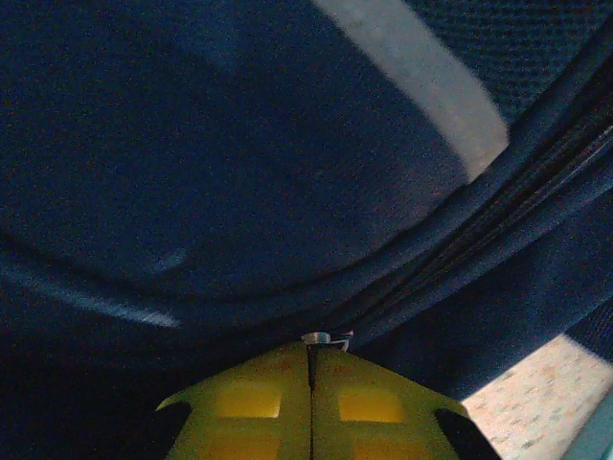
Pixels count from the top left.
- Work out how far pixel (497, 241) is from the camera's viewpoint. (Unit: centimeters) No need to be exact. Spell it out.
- ten centimetres
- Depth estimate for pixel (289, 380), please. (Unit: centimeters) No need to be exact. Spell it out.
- seven centimetres
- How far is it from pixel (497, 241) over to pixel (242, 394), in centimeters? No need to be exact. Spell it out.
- seven centimetres
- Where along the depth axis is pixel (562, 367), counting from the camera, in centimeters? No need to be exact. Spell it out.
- fourteen centimetres
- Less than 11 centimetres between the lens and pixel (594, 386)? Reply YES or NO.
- NO
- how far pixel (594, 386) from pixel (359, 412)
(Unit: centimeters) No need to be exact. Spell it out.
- thirteen centimetres
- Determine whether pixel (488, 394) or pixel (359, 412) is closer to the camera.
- pixel (359, 412)
